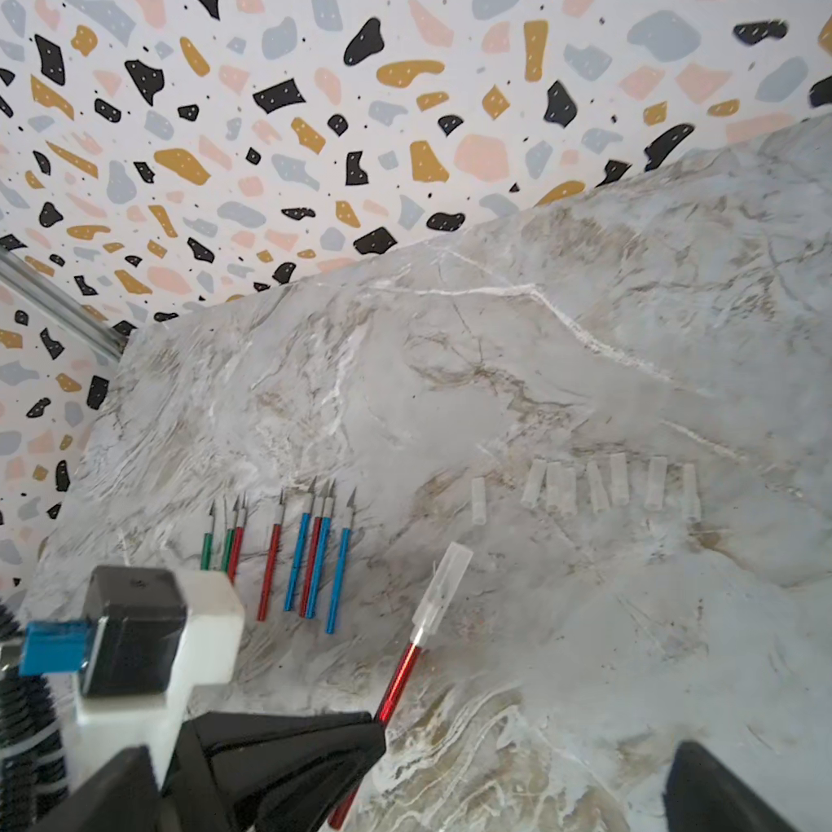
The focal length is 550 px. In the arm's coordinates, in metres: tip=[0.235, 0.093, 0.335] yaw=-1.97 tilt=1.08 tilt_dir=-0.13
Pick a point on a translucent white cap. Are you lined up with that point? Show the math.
Translucent white cap: pixel (447, 586)
Spot straight below the gripper: (648, 813)
Error right in the image ≈ -0.052 m
Error up in the image ≈ 0.085 m
Image right, in the arm's axes = (cos(yaw), sin(yaw)) = (cos(-1.97), sin(-1.97)) = (-0.389, -0.921)
Image up, in the arm's axes = (-sin(yaw), cos(yaw)) = (0.921, -0.389)
Move = error right × image right + error up × image up = -0.052 × (-0.389, -0.921) + 0.085 × (0.921, -0.389) = (0.099, 0.015) m
New position = tip + move = (0.235, 0.093) + (0.099, 0.015) = (0.334, 0.108) m
Distance to move = √(0.099² + 0.015²) = 0.100 m
Lined up (within 0.02 m)? 0.100 ≥ 0.02, so no
